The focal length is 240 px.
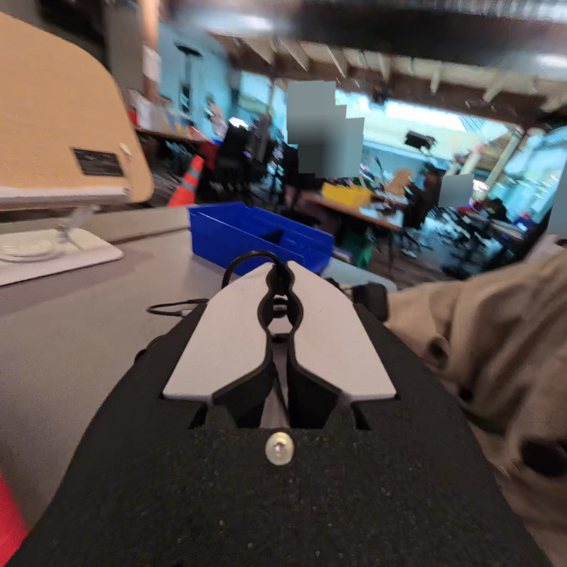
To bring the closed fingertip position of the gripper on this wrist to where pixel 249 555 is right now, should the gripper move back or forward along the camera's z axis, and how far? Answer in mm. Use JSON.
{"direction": "back", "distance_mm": 106}

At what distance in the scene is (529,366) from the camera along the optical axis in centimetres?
31.9

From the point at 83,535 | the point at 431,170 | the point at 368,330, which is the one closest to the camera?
the point at 83,535

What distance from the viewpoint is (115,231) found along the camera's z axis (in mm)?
555

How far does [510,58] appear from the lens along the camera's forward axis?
2.791m

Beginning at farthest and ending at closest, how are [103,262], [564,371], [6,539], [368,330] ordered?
[103,262]
[564,371]
[6,539]
[368,330]

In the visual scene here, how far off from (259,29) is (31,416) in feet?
18.275

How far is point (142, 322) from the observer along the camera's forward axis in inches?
13.20

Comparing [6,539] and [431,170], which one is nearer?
[6,539]

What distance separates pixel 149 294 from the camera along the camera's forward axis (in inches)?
15.43

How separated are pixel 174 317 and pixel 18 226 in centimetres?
40.9

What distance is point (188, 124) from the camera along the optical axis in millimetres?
2704

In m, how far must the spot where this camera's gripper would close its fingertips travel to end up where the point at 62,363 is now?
0.280

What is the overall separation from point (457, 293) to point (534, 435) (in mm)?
212

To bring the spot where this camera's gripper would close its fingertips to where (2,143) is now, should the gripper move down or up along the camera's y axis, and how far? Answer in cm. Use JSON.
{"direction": "up", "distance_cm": 16.1}

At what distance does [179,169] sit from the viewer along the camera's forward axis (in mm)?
4627

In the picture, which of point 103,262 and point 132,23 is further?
point 132,23

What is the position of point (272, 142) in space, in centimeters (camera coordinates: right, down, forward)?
(-15.6, -204.5, 344.9)

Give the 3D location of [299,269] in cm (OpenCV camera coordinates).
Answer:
(0.8, -0.7, 11.6)

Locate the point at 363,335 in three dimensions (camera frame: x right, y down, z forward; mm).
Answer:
(27, 18, 81)

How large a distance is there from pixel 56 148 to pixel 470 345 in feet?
2.215

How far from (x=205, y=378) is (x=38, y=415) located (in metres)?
0.260

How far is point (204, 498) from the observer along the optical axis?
0.042m

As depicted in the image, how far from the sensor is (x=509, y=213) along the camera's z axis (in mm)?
4082

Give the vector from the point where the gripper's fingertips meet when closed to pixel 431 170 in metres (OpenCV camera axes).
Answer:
(2.093, -1.589, 3.224)

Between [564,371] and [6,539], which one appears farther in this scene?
[564,371]

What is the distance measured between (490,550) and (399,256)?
3967mm
